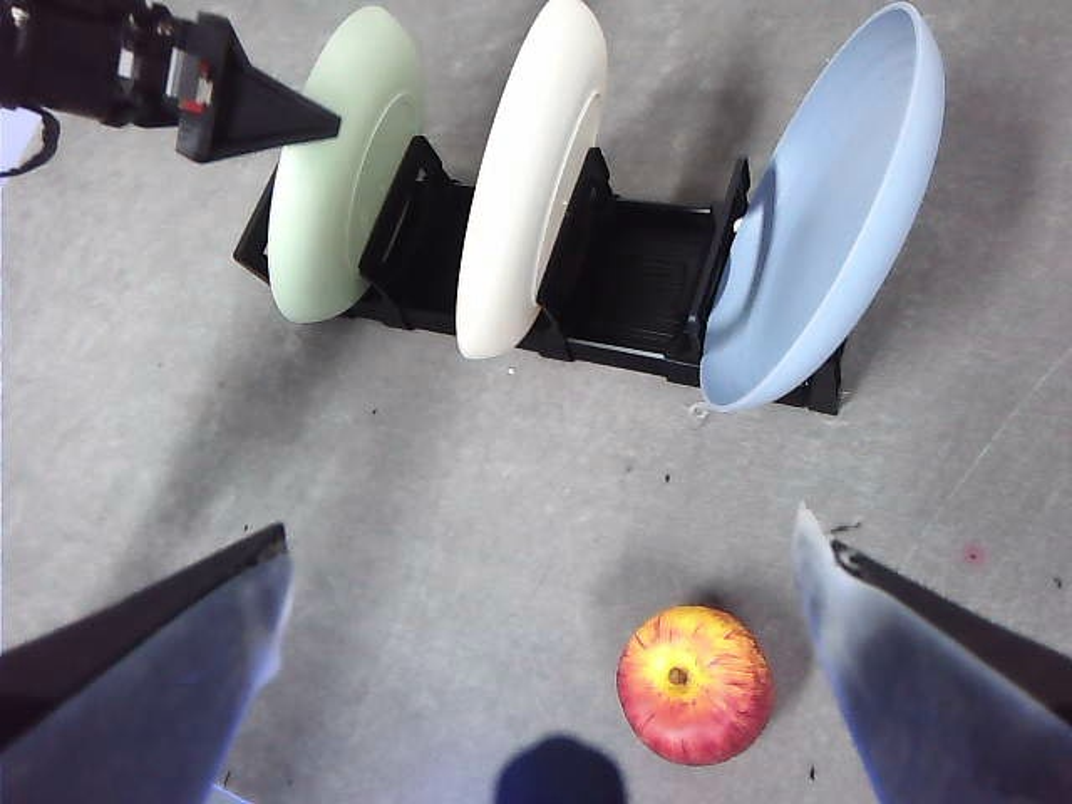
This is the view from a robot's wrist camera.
<question>I'd like to know the width of the apple. Reply in plain English.</question>
<answer>Best guess: 7.0 cm.</answer>
